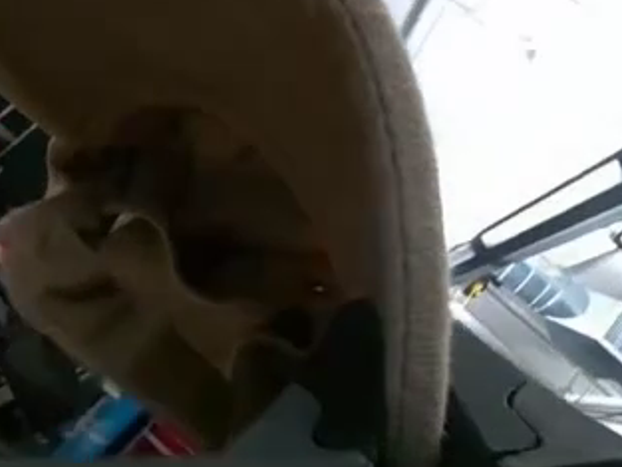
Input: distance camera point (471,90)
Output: 328.5cm
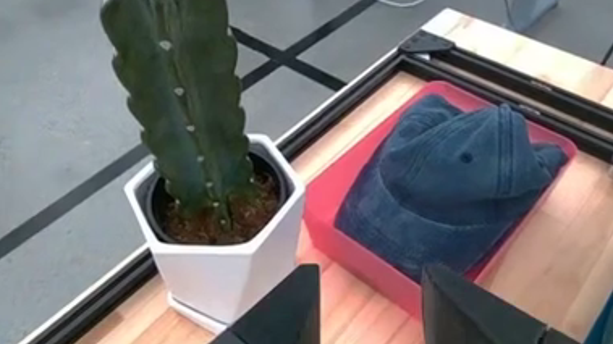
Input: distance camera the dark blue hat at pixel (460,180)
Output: 45.8cm
